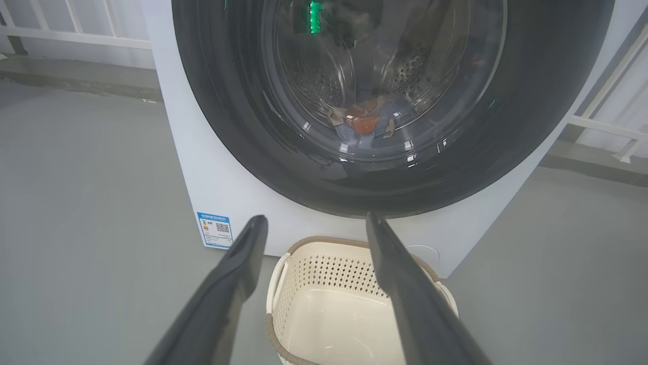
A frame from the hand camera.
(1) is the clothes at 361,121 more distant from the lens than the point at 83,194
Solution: no
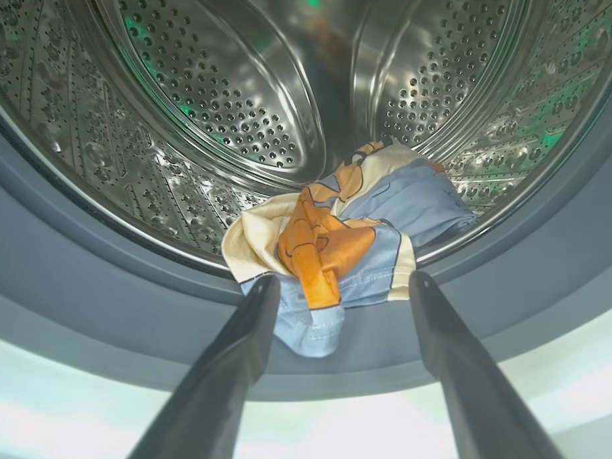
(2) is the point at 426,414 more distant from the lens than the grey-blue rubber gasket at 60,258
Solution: yes
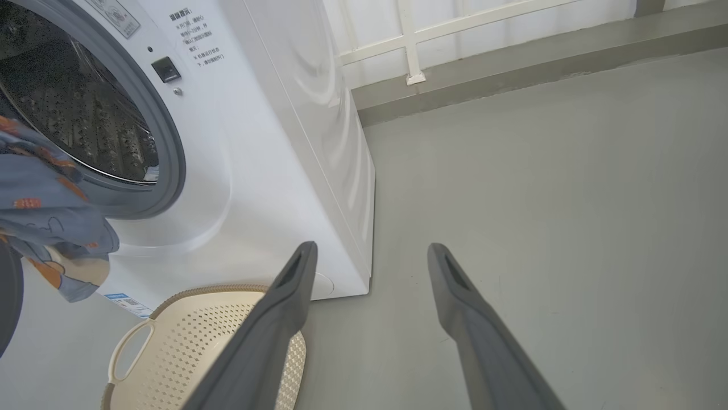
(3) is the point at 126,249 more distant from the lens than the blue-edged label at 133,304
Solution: no
